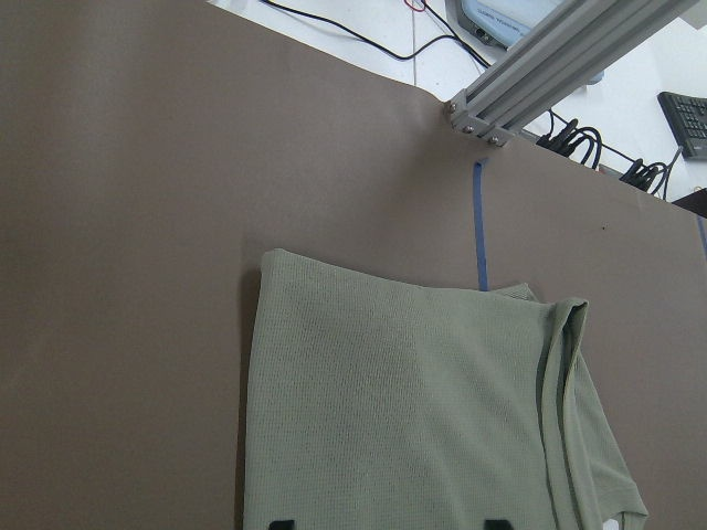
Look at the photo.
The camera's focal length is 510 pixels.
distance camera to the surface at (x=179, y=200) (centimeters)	33.6
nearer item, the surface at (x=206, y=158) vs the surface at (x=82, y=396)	surface at (x=82, y=396)
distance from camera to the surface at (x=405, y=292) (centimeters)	40.3
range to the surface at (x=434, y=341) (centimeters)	40.1
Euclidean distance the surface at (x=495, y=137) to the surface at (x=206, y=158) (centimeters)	28.7
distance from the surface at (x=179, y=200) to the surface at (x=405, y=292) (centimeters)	18.0
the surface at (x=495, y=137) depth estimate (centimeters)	50.3
